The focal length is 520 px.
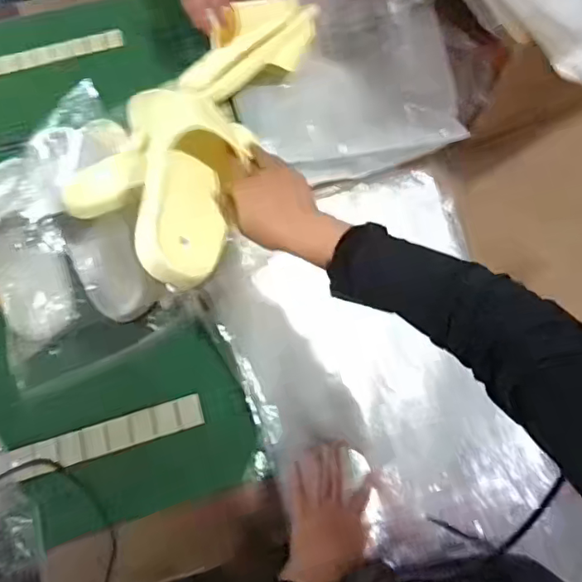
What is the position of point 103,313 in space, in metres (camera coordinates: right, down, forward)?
(-0.253, 0.027, 0.731)

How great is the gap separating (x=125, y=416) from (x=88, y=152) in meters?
0.36

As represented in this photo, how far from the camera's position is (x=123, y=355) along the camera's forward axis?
2.408 ft

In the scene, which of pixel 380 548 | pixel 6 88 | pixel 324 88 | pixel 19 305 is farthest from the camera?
pixel 6 88

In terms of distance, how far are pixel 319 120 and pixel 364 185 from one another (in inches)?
5.22

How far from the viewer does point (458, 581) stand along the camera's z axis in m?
0.43

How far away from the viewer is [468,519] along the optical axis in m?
0.62

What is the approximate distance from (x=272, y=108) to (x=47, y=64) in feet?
1.39

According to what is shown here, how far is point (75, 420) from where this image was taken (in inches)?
28.14

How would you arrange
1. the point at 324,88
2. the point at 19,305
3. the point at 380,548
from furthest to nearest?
1. the point at 324,88
2. the point at 19,305
3. the point at 380,548

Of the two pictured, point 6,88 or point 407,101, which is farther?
point 6,88

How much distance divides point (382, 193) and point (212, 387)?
1.168ft

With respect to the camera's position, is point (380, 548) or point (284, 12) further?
point (284, 12)

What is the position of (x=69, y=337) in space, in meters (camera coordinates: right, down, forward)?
(-0.296, 0.059, 0.732)

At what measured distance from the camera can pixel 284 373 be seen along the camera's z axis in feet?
2.26

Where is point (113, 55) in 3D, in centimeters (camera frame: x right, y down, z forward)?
(-33.5, -44.6, 96.5)

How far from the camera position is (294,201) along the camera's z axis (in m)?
0.48

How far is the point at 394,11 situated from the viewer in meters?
0.84

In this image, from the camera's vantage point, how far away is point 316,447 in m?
0.68

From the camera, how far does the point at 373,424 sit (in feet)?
2.26

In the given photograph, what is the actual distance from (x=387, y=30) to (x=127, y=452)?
0.76 m

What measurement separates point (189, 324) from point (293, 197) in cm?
31.5

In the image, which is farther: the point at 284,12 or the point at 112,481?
the point at 284,12
